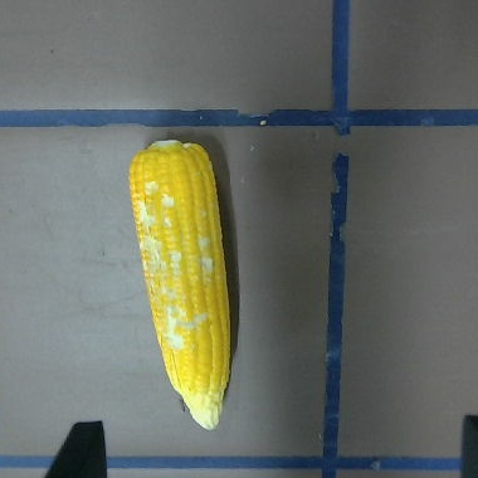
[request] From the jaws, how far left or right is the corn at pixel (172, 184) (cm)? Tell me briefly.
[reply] Something like 4.7 cm to the left.
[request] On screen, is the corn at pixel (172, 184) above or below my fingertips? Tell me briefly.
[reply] In the image, the corn at pixel (172, 184) is above the fingertips.
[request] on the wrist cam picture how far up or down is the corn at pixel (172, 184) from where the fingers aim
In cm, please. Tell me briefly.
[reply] Target offset 6.1 cm up.
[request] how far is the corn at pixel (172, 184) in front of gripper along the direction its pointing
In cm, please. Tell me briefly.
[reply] 16.5 cm.
